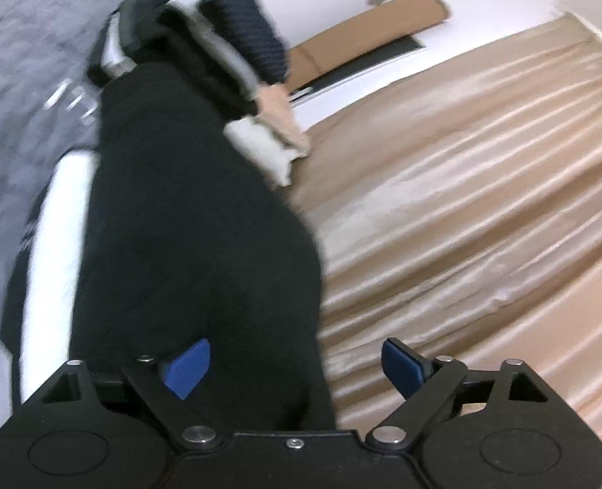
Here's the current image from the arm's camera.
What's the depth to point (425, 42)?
Approximately 138.6 centimetres.
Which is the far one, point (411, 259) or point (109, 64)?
Point (411, 259) is further.
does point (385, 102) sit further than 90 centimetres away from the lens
yes
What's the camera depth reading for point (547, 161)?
About 91.5 centimetres.
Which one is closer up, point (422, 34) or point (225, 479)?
Point (225, 479) is closer.
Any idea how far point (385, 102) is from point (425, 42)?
Around 53.9 centimetres.
